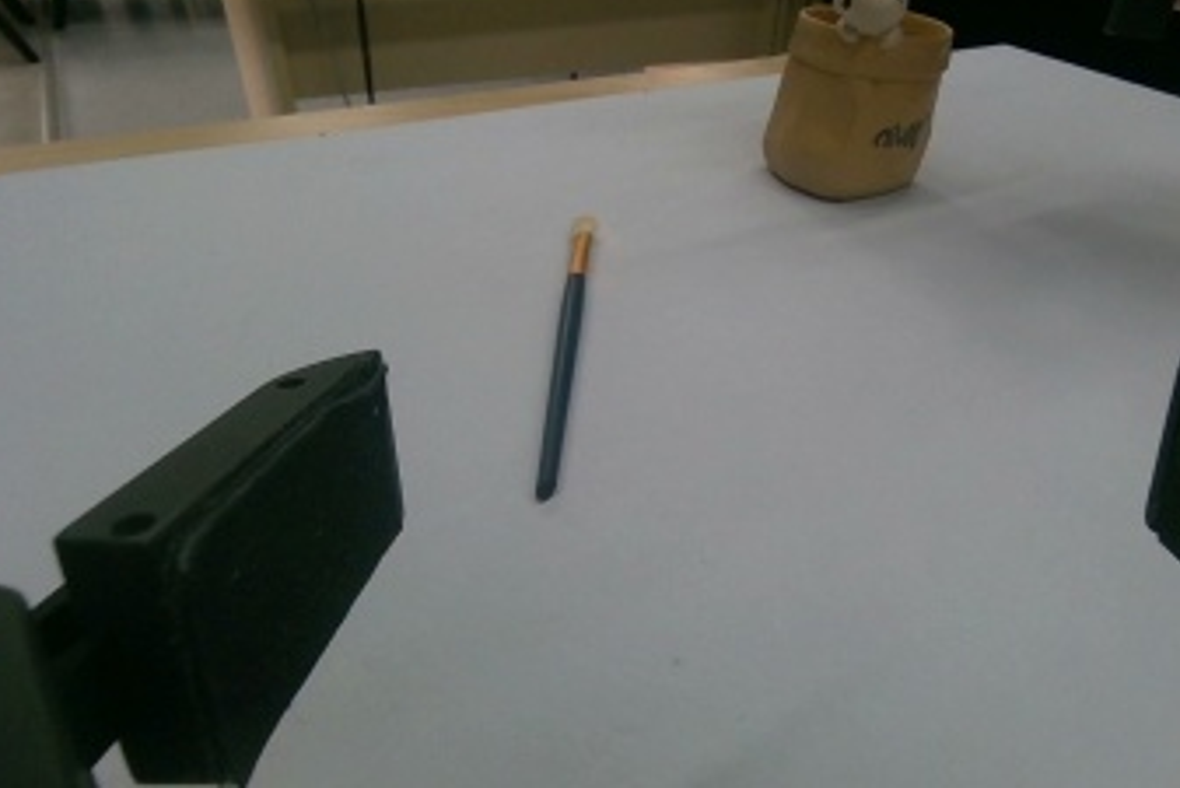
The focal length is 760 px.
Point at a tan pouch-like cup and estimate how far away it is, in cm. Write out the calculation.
Position in the image: (856, 96)
Endpoints: (833, 196), (870, 39)
Size in pixels = √((870 - 833)² + (196 - 39)²) = 161 px
Real size ≈ 7.1 cm
Distance from the camera = focal length × real size / size in pixels = 760 × 7.1 / 161 = 33.5 cm
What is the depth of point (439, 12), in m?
1.480
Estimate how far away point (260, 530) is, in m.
0.064
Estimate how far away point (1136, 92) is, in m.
0.585
